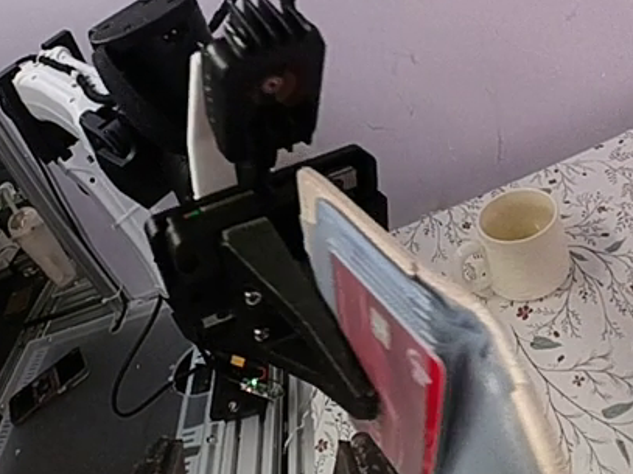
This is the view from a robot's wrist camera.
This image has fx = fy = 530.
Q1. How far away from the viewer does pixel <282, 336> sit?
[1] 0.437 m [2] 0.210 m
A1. 2

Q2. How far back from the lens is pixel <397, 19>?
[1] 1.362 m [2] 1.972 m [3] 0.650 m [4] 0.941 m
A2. 3

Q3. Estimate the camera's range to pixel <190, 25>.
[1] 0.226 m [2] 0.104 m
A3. 1

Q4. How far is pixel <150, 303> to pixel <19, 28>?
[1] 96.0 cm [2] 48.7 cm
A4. 2

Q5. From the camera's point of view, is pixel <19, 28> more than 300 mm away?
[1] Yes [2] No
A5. 1

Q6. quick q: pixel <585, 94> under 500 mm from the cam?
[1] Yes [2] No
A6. 2

